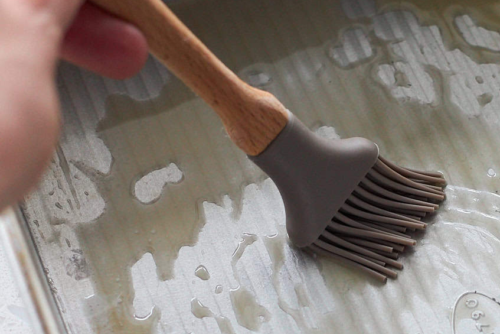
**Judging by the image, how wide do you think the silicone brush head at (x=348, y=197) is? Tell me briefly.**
Roughly 3.5 cm.

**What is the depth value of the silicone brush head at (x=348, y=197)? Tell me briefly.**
Estimated at 46.3 cm.

